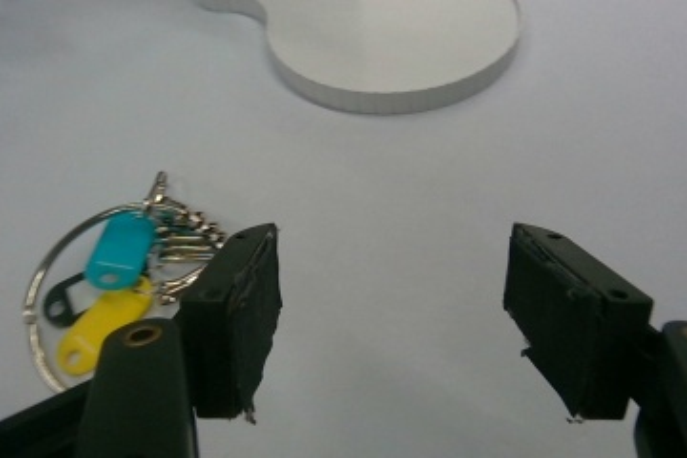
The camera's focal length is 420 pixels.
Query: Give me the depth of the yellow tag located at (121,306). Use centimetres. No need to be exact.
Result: 18 centimetres
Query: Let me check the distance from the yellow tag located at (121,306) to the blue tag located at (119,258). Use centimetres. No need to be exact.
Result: 2 centimetres
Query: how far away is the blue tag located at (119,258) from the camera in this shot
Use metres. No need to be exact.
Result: 0.18 metres
